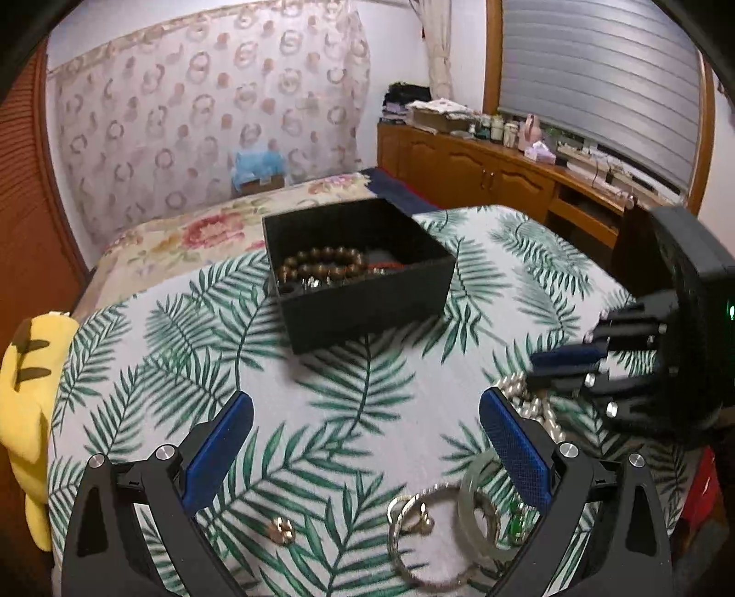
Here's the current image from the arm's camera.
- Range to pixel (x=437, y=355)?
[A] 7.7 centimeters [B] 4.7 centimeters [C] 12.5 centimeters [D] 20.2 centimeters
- D
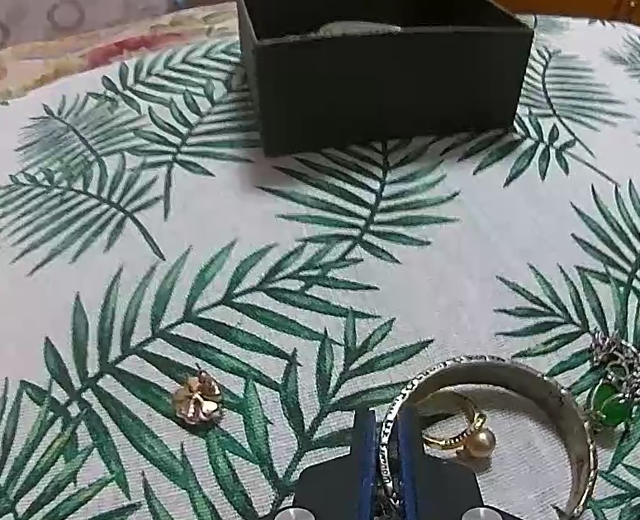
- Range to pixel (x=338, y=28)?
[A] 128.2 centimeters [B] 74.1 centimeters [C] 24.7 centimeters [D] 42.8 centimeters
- C
